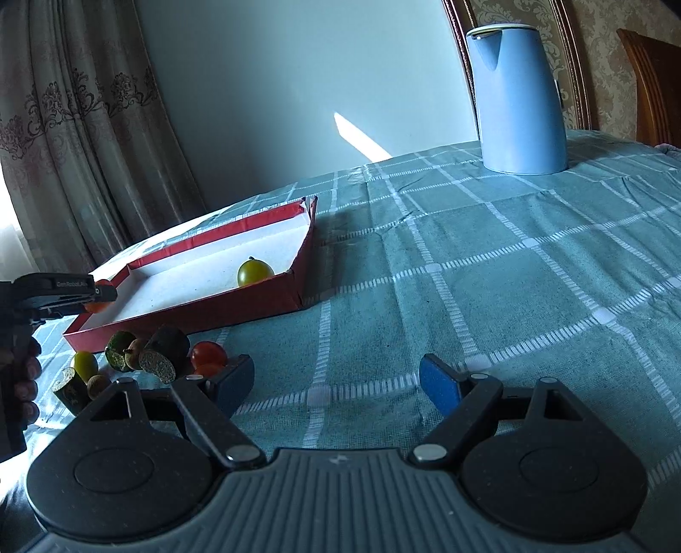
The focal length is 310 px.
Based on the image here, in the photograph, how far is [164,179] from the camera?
118.7 centimetres

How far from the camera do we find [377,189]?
0.47m

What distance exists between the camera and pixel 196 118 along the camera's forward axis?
1156 mm

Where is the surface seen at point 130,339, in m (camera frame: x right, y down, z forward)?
(-0.198, 0.054, 0.257)

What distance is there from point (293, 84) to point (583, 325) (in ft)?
3.87

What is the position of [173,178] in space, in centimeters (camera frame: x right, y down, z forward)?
(-73.9, -47.5, 125.7)

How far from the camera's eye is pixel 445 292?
0.709ft

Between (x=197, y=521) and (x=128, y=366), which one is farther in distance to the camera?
(x=128, y=366)

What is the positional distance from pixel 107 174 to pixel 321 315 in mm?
1156

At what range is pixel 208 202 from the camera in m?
1.37

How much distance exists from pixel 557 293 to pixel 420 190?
0.28m

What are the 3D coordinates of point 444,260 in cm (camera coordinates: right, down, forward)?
(8.9, -1.9, 25.3)

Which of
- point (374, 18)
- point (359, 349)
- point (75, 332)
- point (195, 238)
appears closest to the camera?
point (359, 349)

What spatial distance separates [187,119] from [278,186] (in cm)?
54.2

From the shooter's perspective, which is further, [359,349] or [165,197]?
[165,197]

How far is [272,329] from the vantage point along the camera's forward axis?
242mm

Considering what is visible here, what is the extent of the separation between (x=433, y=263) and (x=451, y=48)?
0.95 meters

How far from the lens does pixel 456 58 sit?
30.95 inches

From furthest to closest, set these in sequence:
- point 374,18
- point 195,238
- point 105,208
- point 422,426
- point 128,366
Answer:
point 105,208 > point 374,18 > point 195,238 > point 128,366 > point 422,426

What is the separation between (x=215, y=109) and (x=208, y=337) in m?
1.22

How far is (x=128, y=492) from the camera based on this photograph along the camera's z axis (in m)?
0.04

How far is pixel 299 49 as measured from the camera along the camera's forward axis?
0.92 metres

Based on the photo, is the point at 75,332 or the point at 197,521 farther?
the point at 75,332
